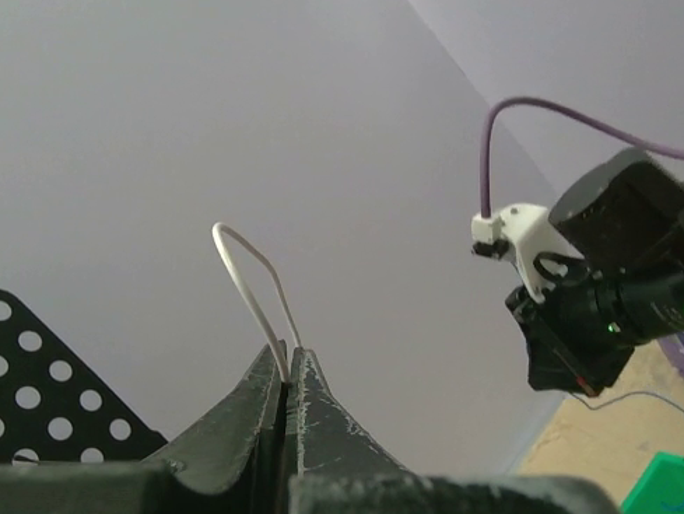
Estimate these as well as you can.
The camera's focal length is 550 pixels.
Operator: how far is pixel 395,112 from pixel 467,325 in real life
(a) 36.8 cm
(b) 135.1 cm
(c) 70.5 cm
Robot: a
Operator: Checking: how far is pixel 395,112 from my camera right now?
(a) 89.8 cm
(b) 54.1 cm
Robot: a
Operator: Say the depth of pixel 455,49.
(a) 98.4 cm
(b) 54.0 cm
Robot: a
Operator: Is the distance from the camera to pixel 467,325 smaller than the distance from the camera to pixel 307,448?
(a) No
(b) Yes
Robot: a
